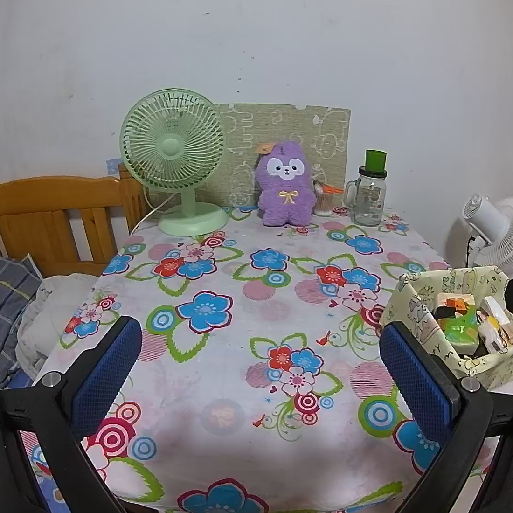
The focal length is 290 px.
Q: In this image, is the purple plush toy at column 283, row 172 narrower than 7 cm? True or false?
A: false
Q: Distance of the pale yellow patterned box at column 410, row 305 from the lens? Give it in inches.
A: 11.5 in
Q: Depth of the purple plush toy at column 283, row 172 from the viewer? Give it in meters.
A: 0.670 m
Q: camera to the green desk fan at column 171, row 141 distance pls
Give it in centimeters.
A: 49.5 cm
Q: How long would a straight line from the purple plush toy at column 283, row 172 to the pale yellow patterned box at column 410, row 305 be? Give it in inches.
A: 18.1 in
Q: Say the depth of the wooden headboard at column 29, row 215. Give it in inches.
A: 28.9 in
